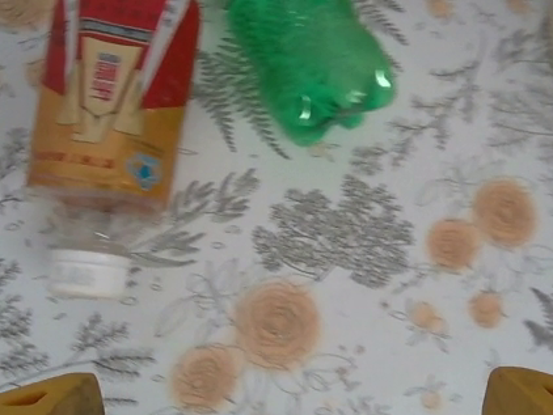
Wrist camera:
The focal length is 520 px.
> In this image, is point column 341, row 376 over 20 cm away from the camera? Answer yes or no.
yes
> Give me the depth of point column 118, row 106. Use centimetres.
19.2
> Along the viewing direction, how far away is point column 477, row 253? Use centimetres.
28.4
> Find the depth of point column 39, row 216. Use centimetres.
23.2
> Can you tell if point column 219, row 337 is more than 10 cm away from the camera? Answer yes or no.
yes
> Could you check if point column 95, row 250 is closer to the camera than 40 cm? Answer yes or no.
yes
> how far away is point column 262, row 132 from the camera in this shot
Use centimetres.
26.7
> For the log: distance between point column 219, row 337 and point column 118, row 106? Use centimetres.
11.4
